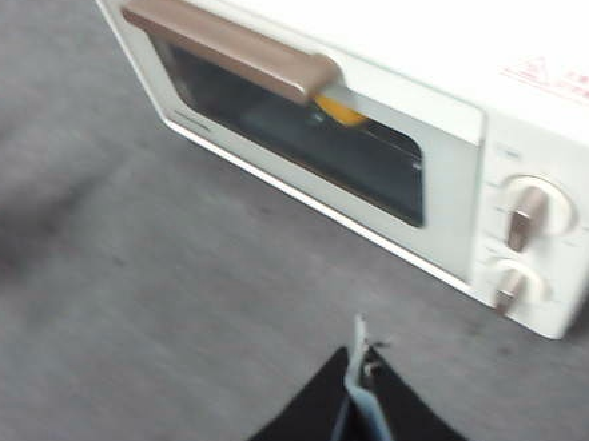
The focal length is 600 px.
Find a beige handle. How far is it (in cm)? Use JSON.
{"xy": [295, 74], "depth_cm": 28.5}
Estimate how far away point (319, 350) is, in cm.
41.6
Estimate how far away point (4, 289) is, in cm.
46.6
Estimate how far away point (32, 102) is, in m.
0.58
